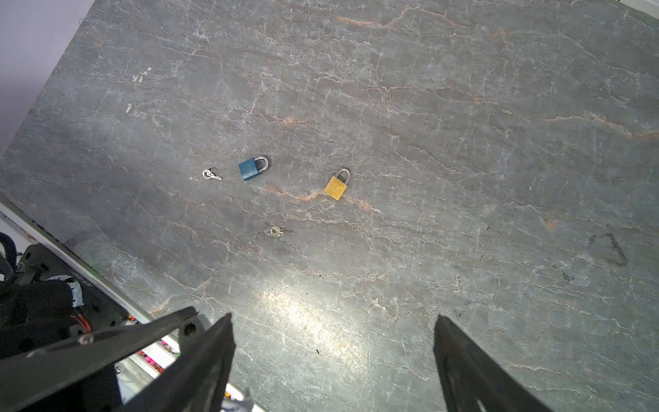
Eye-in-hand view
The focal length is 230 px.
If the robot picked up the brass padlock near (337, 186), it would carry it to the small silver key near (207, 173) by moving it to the left in the frame.
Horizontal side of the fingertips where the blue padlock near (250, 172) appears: left
